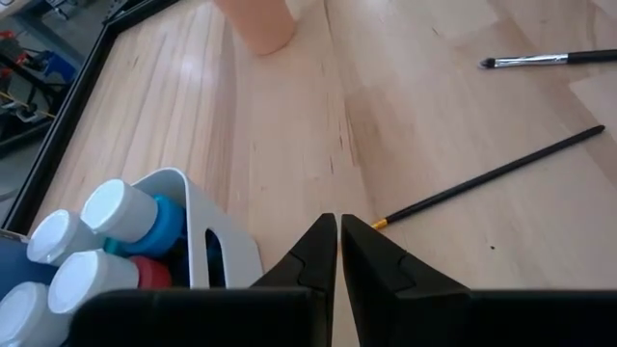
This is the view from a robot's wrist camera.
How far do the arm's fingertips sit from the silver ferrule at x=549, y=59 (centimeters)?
20.3

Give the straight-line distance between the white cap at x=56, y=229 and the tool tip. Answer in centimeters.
14.4

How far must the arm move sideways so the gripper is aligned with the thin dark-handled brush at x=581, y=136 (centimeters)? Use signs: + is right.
+14.4

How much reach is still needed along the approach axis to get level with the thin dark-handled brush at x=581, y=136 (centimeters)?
7.7

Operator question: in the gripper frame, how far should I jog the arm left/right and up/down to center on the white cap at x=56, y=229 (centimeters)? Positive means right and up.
(-13.7, -2.2)

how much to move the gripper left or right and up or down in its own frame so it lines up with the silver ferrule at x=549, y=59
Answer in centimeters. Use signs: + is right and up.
(+14.9, +5.9)

